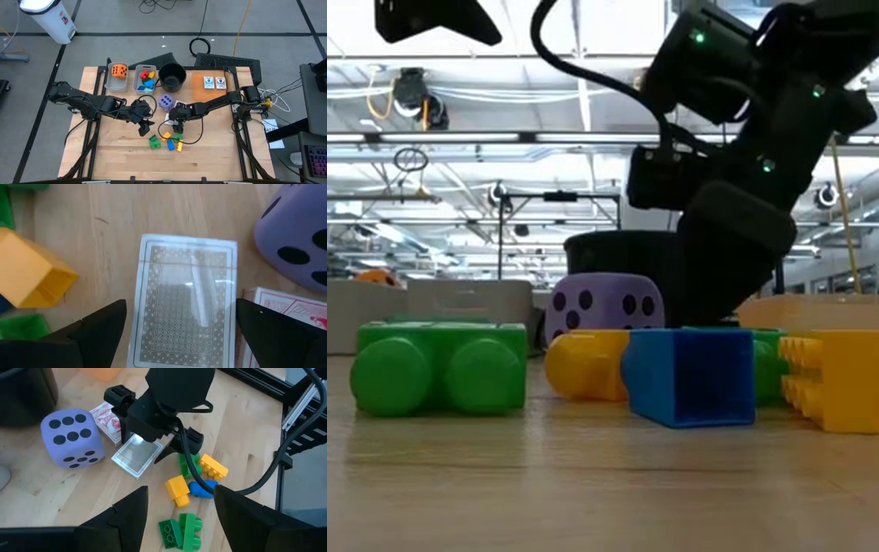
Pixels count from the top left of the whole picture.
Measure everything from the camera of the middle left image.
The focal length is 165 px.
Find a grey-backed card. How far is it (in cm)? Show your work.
Position in the image: (185, 299)
Endpoints: (134, 300), (235, 303)
Size in the image = √((235 − 134)² + (303 − 300)²) = 101 px
True size ≈ 6.2 cm
Depth = focal length × true size ÷ size in the image = 165 × 6.2 ÷ 101 = 10.1 cm
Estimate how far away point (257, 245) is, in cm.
11.4
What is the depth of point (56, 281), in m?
0.11
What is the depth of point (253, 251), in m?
0.13
